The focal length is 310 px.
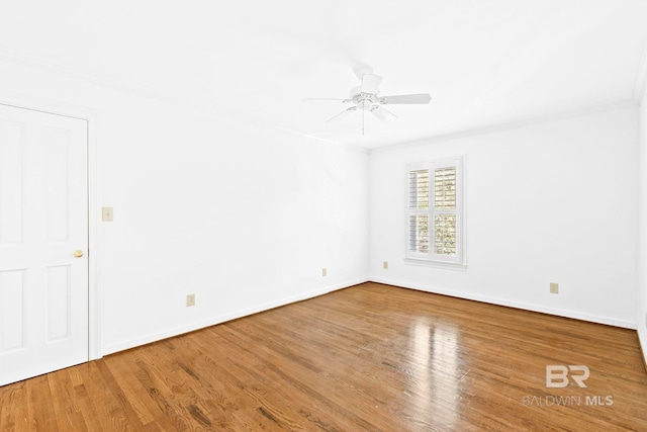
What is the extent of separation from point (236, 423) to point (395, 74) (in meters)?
2.70

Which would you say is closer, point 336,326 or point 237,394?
point 237,394

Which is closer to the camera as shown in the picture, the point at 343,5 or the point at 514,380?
the point at 343,5

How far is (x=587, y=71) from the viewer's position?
2514mm

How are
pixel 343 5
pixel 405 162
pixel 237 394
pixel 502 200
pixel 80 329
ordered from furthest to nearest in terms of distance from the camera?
1. pixel 405 162
2. pixel 502 200
3. pixel 80 329
4. pixel 237 394
5. pixel 343 5

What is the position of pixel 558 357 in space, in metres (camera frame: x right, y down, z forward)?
(1.93, 1.16, 2.55)

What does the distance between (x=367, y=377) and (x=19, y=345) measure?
2557 mm

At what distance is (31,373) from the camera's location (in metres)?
2.31

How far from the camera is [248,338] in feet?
9.82

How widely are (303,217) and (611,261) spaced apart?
3.52 metres

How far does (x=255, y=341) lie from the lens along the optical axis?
9.58 ft

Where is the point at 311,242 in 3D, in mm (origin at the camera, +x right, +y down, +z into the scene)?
(-168, 380, 4492)

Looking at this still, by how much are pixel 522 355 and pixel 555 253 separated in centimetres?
164

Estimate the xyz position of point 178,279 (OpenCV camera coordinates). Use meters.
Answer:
(-1.45, 0.64, 3.10)

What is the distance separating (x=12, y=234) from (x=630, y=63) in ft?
15.7

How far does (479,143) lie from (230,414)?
415 centimetres

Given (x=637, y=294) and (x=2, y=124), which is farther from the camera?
(x=637, y=294)

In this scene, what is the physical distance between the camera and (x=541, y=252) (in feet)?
12.2

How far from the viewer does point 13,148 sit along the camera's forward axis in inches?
88.8

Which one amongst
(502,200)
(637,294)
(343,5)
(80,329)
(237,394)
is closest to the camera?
(343,5)

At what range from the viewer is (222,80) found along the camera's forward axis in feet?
8.78

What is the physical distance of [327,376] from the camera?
7.49 feet

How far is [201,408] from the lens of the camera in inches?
75.7
